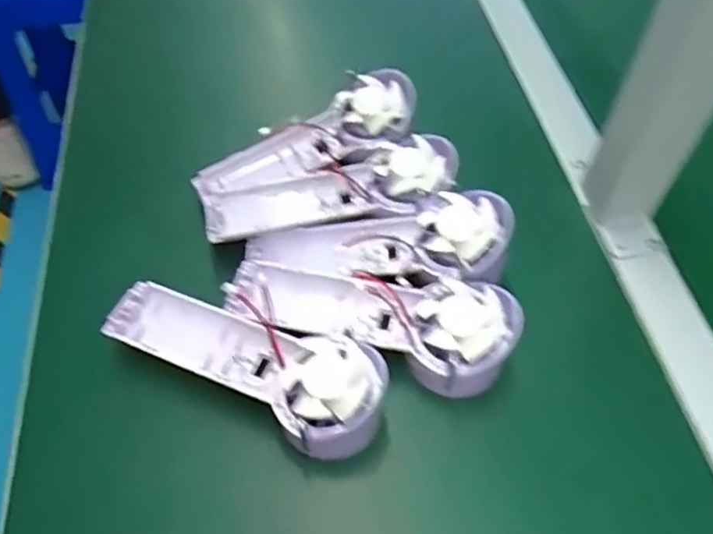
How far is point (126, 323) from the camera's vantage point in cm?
37.8

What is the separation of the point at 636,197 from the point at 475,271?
0.464 feet

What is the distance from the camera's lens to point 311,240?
41.6cm

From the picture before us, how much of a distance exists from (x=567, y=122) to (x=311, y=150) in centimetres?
25.9

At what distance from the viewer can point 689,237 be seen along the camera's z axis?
1.521 ft

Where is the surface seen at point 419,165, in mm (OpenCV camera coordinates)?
(43, -70, 415)

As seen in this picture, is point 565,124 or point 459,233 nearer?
point 459,233

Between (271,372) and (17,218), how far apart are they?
1250mm

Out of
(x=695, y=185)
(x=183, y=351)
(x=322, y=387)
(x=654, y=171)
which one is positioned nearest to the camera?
(x=322, y=387)

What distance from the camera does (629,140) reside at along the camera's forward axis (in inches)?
15.47

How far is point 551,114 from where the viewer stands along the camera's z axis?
22.17 inches

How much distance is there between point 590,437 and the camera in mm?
460

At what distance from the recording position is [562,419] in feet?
1.52

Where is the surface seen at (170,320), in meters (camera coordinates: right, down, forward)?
(-0.117, 0.033, 0.380)

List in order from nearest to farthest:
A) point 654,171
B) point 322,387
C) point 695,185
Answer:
point 322,387, point 654,171, point 695,185

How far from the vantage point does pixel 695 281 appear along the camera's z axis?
46.8 cm

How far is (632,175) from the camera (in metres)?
0.41

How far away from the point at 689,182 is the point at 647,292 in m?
0.11

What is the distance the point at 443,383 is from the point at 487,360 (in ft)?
0.11

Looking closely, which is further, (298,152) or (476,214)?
(298,152)

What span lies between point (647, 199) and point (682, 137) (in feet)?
0.19

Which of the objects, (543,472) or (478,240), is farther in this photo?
(543,472)

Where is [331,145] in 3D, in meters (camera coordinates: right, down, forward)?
(-0.019, -0.094, 0.466)
